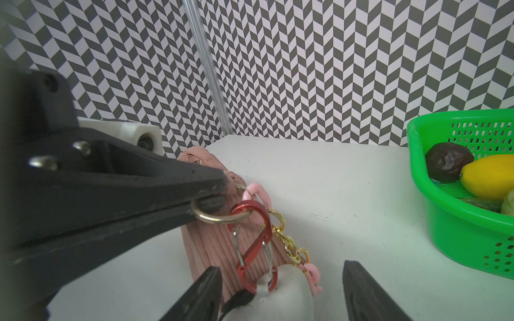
Can you tell how far the basket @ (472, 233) is from the camera (centimetres)?
Answer: 17 cm
Should the hand be moved left or right to match up with the basket?
Answer: right
